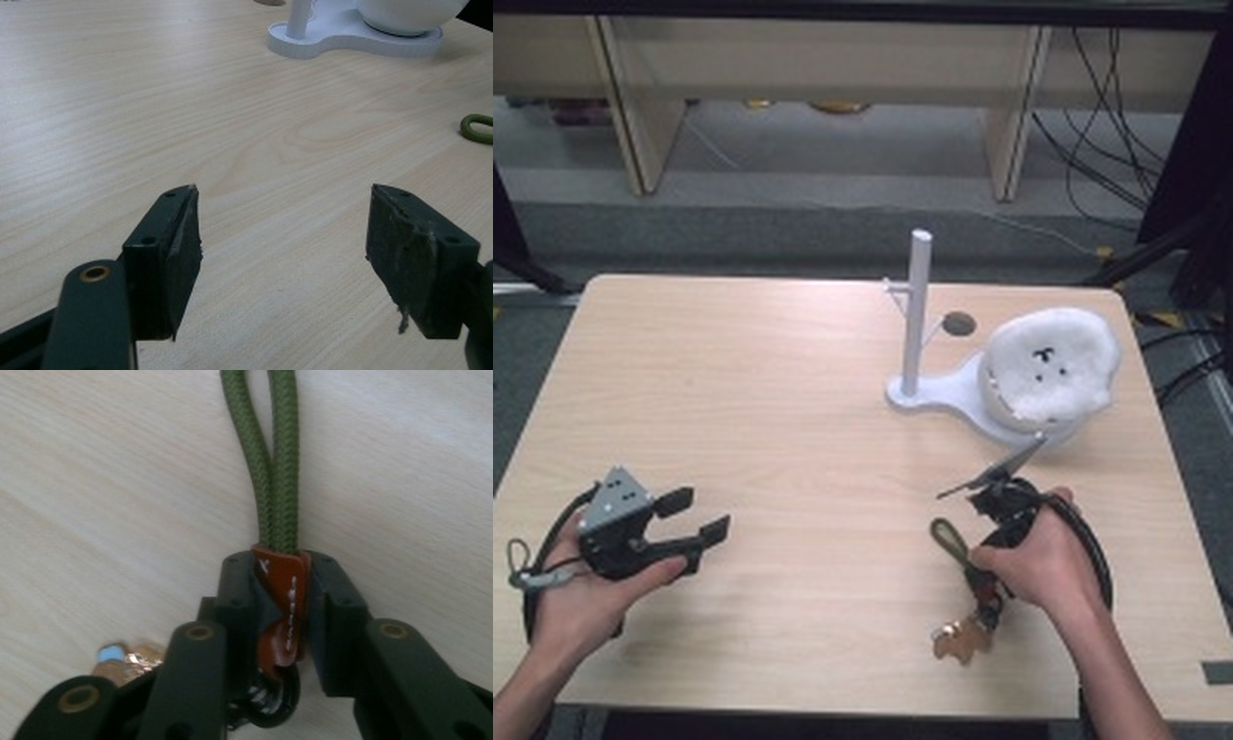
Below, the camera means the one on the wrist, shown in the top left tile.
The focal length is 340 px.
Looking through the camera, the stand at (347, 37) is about 36 cm away.
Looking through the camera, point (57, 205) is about 18 cm away.
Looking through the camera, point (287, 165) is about 22 cm away.
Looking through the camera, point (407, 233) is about 8 cm away.
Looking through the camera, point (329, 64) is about 34 cm away.
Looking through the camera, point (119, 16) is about 37 cm away.
